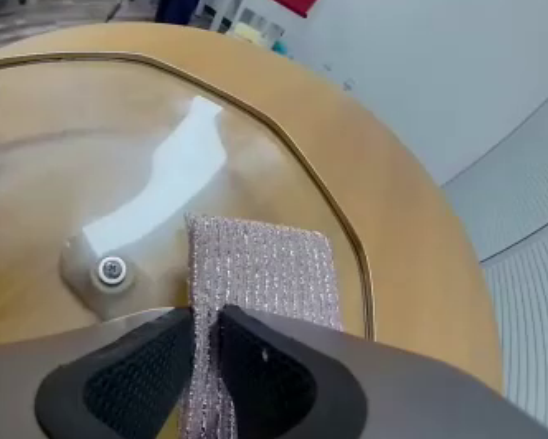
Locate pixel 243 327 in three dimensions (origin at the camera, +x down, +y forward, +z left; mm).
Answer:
(42, 95, 10)

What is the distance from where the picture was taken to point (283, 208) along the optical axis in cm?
25.0

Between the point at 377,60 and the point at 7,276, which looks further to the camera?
the point at 377,60

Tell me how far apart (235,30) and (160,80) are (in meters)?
1.234

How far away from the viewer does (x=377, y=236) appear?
1.069 ft

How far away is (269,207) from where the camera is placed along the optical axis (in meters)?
0.241

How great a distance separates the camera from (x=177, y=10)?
128.4 centimetres

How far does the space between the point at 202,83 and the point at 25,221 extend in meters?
0.258

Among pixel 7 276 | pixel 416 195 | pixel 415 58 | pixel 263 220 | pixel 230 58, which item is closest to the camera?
pixel 7 276

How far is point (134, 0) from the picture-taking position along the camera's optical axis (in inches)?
64.18

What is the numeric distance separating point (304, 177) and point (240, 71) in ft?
0.672

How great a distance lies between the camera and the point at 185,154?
0.213 metres

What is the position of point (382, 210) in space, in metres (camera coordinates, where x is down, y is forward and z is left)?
(-0.011, 0.367, -0.158)

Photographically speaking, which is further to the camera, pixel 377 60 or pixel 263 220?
pixel 377 60

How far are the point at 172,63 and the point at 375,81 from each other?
2070 mm

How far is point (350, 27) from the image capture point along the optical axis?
1.723 meters

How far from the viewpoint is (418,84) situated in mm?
1700

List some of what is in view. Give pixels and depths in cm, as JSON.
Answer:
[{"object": "cloth", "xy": [259, 273], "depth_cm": 12.6}, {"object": "screw", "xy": [108, 269], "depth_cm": 10.9}]
